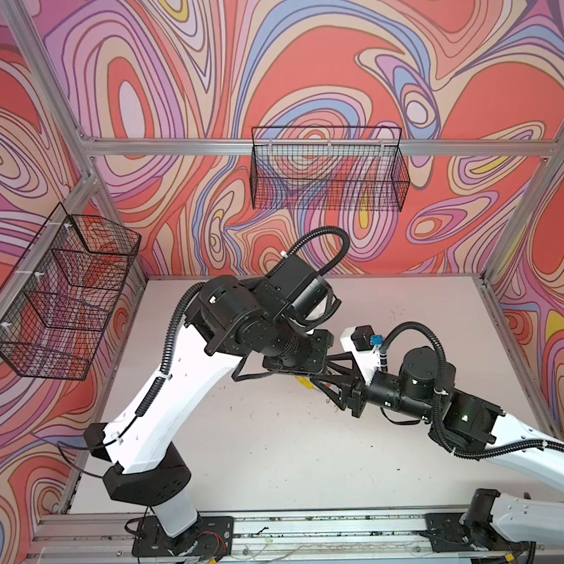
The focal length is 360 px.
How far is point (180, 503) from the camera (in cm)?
58.8
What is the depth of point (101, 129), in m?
0.901
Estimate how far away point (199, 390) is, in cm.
41.0
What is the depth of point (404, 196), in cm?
84.4
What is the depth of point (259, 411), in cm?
93.0
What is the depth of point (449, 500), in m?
0.803
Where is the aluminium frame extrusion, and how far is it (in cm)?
(78, 127), 87.7 cm
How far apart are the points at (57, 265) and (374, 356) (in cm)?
70.8
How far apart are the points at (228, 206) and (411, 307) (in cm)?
65.5
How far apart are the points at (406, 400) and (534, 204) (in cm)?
83.7
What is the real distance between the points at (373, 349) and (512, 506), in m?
0.376
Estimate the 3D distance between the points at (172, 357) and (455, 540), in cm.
70.4
